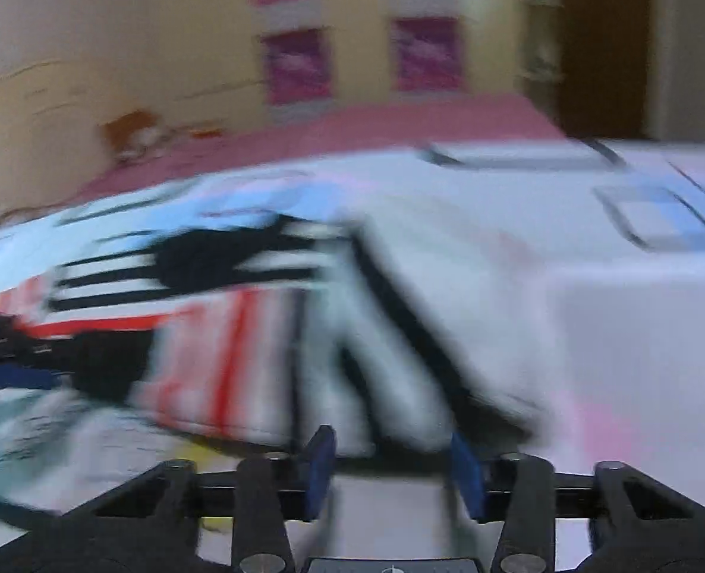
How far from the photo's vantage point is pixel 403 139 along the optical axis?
1452 millimetres

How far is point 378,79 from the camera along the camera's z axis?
2388mm

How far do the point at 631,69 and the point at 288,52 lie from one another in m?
2.303

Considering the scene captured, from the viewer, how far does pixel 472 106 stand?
1793 mm

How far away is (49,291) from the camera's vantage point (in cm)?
39.7

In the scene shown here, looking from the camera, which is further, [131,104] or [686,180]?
[131,104]

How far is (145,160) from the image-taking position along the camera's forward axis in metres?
1.859

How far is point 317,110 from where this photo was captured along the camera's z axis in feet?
8.270

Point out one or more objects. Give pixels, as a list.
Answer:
- striped sleeve (394, 359)

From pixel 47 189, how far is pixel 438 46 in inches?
82.03

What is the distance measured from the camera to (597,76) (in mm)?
2503

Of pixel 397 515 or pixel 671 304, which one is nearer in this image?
pixel 397 515

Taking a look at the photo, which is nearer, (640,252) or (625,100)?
(640,252)

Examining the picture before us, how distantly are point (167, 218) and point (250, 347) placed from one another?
33.1cm

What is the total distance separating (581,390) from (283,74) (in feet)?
8.549

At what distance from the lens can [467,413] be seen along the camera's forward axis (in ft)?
0.693

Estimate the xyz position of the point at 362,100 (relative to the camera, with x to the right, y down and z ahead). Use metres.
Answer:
(0.042, -1.093, 2.465)

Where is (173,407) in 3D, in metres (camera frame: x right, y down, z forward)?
(-0.103, 0.066, 0.234)
